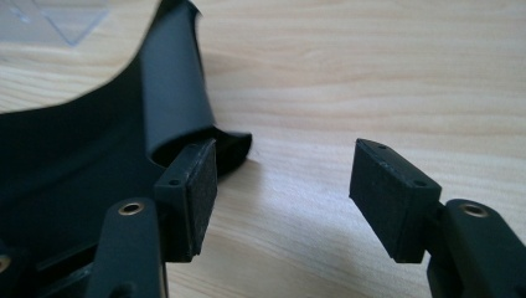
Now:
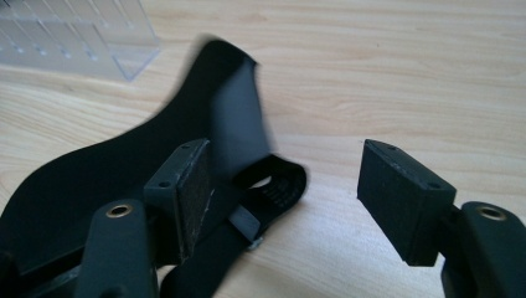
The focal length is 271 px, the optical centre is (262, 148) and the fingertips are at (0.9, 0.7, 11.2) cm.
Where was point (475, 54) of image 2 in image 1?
out of view
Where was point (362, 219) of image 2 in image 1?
[330, 174]
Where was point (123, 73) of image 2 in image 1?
[64, 38]
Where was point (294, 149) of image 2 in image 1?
[254, 104]
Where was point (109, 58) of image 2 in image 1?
[47, 23]
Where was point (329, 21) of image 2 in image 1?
out of view
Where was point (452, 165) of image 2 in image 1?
[431, 109]
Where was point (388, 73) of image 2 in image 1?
[361, 17]
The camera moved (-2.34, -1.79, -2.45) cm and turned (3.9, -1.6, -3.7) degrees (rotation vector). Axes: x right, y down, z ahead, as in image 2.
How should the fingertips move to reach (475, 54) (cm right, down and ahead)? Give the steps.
Match in image 1: out of view, so can't triangulate
Depth by eye ≈ 25.2 cm
Right of the camera ≈ 20.1 cm
Down from the camera ≈ -8.9 cm
Offset = (right, down, depth) − fingertips = (20.1, -8.9, 25.2) − (0.9, 0.7, 11.2) = (19.2, -9.6, 14.0) cm
Between the fingers? no
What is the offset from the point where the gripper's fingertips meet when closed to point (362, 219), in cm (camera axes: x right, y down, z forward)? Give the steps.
Match in image 1: (330, 174)
Lens distortion: small
Without the rotation = (330, 174) rotated by (-3.9, 1.6, 3.7) degrees = (336, 198)
Shift in x = 336 − 362 = -26 px
Pixels from centre = 336 − 262 = 74 px
Depth = (focal length × move right − pixels from centre × move ahead) / shift = (271 × (-2.34) − 74 × (-2.45)) / (-26) = (-634.14 − (-181.3)) / (-26) = -452.84 / (-26) = 17.4 cm
Right of the camera = (x − centre x) × depth / focal length = (362 − 262) × 17.4 / 271 = 6.4 cm
Down from the camera = (y − centre y) × depth / focal length = (219 − 148) × 17.4 / 271 = 4.6 cm
Offset = (right, down, depth) − fingertips = (6.4, 4.6, 17.4) − (0.9, 0.7, 11.2) = (5.5, 3.9, 6.2) cm
Between the fingers? no
